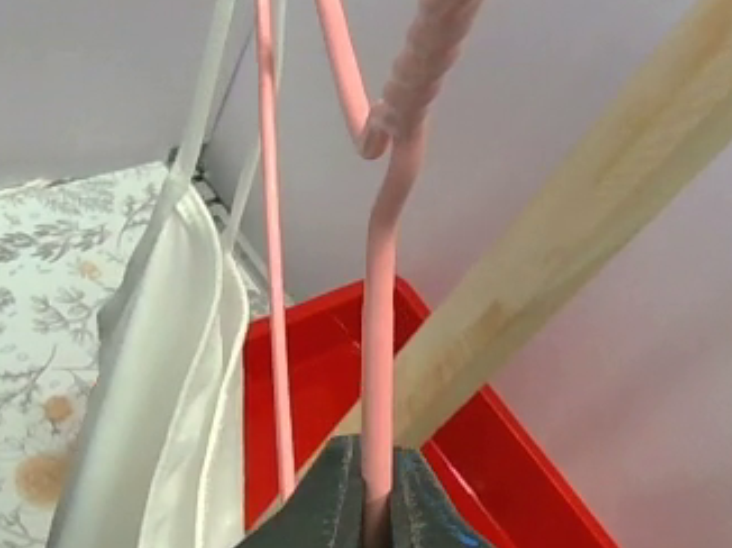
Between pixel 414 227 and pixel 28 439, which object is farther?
pixel 414 227

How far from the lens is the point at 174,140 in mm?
836

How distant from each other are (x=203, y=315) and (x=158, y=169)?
0.550m

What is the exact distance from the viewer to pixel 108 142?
0.783 meters

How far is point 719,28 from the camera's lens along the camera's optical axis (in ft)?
0.587

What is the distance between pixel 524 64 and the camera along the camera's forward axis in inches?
24.39

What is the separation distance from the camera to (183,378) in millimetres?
285

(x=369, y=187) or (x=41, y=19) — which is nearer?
(x=41, y=19)

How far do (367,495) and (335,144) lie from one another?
0.654 m

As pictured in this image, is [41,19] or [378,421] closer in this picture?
[378,421]

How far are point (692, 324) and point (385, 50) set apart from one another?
1.024 feet

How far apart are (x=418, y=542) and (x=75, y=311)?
626mm

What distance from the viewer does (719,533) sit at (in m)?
0.597

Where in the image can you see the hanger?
(385, 239)

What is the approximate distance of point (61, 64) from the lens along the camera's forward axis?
0.686 metres

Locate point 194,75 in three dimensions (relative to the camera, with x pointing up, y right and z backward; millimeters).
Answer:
(171, -149, -789)

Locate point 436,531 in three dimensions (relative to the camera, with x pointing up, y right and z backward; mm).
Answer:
(-30, 8, -100)

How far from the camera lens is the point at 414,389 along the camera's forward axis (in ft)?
0.867
